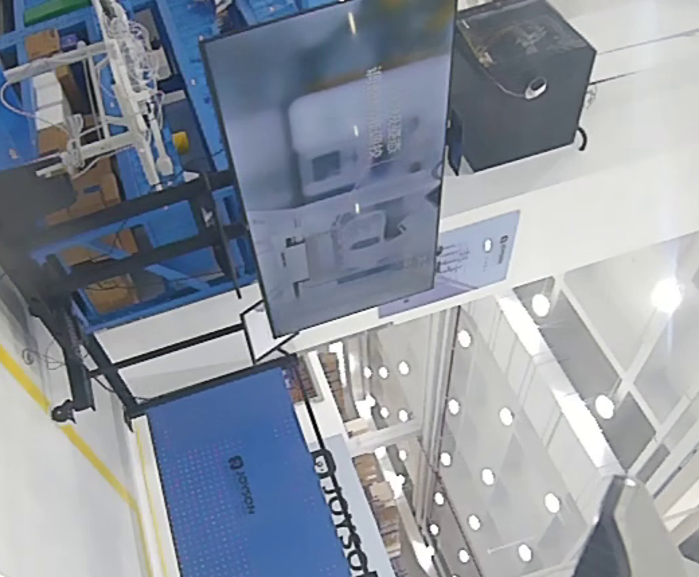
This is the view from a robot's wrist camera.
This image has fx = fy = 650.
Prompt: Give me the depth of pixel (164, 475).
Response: 3.72 metres

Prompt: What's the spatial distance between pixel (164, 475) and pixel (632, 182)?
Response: 3.18 metres

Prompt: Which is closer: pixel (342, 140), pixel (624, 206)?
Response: pixel (342, 140)

